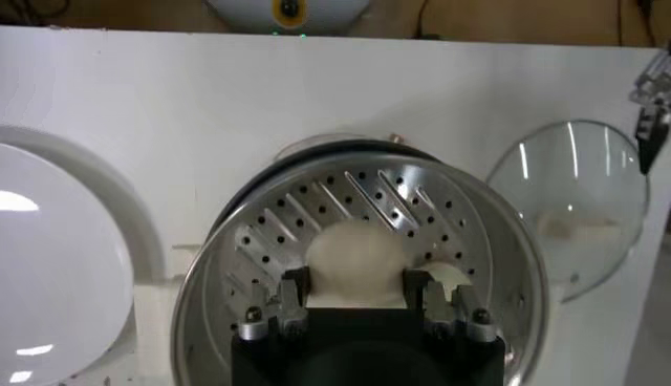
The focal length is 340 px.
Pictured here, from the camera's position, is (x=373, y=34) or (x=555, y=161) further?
(x=373, y=34)

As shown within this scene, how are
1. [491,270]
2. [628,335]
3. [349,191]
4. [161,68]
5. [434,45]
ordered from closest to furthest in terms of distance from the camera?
[349,191] → [491,270] → [161,68] → [434,45] → [628,335]

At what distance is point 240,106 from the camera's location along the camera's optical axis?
41.4cm

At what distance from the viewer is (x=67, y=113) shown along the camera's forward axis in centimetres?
38.8

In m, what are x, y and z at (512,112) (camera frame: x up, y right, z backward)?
(0.112, 0.238, -0.470)

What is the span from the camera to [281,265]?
31.5 centimetres

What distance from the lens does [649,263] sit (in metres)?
0.558

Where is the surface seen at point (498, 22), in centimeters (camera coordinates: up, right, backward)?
(55.8, 51.7, -110.6)

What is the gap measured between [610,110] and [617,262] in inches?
9.55

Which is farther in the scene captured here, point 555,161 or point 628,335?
point 628,335

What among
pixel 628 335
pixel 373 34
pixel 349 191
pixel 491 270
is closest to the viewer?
pixel 349 191

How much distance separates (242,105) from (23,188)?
266 mm

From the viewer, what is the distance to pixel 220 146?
42.1cm

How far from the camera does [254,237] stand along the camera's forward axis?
0.306 m

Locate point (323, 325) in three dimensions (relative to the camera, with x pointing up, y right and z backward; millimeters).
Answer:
(-59, -7, -153)

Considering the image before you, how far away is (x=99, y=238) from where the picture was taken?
415mm

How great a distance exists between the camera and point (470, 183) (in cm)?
24.4

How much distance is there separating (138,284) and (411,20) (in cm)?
107.0

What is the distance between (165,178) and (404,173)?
294 millimetres

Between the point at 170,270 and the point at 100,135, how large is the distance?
0.185m

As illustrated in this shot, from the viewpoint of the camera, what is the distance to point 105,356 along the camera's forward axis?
0.467 meters

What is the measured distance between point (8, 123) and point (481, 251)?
1.741 ft
